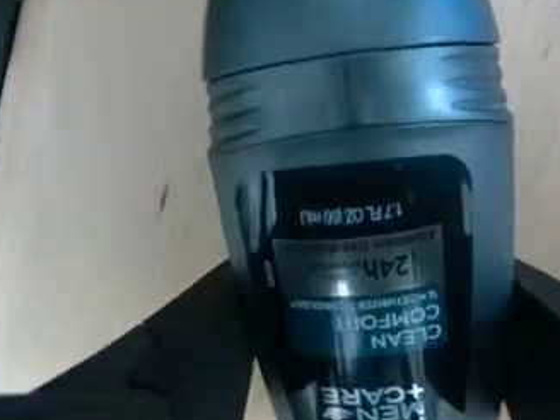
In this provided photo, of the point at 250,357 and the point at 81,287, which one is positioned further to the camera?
the point at 81,287

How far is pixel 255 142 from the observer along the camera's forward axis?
0.077m

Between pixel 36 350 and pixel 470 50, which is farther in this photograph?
pixel 36 350

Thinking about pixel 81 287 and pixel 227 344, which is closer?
pixel 227 344

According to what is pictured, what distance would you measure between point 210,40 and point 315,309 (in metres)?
0.041

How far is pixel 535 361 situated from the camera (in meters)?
0.080

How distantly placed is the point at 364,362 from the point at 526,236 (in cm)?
4.7

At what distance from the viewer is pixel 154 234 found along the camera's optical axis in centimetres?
11.8

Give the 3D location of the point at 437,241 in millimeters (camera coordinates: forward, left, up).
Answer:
(74, -21, -4)

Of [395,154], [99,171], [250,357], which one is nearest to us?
[395,154]

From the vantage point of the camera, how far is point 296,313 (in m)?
0.080

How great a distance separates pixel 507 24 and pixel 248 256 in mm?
67

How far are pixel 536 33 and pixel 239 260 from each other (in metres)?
0.070

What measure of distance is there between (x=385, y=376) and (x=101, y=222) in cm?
7.1

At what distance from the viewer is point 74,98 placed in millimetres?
122

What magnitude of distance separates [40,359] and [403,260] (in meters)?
0.091

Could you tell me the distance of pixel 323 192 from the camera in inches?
2.91

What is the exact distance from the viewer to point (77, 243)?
12.3 centimetres

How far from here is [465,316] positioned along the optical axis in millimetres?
77

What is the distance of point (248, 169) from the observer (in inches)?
3.11

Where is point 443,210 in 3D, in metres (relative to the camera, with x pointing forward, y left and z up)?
(0.073, -0.022, 0.000)

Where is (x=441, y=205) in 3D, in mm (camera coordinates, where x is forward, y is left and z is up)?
(72, -22, 1)

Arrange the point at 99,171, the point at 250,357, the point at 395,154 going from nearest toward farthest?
the point at 395,154 → the point at 250,357 → the point at 99,171
